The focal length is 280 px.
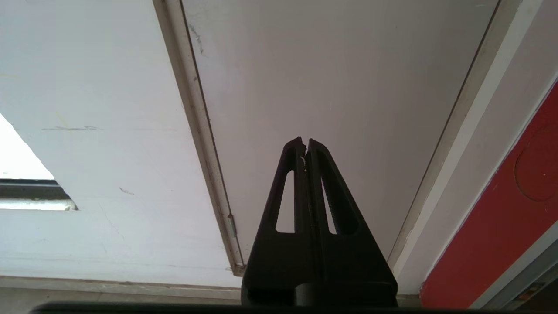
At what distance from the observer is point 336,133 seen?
62.1 cm

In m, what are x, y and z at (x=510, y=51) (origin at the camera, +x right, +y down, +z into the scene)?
(0.372, -0.178, 0.464)

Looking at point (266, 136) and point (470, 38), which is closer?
point (470, 38)

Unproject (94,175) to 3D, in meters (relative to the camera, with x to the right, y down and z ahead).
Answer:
(-0.477, 0.039, 0.722)

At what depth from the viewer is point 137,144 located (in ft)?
2.09

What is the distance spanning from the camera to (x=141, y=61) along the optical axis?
1.663 ft

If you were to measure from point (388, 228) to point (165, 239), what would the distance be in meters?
0.69

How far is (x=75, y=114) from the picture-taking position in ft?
1.95

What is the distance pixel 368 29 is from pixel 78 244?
3.590 ft

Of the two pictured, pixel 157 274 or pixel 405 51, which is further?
pixel 157 274

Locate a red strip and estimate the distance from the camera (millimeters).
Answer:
(501,218), 599 millimeters

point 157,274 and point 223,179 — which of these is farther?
point 157,274

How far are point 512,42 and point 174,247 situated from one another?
97.9 cm

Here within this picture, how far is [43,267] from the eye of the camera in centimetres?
110.7

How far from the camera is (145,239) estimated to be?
91.0 cm

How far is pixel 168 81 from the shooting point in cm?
53.0

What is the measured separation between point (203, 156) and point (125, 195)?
0.891 ft

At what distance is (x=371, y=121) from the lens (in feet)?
1.95
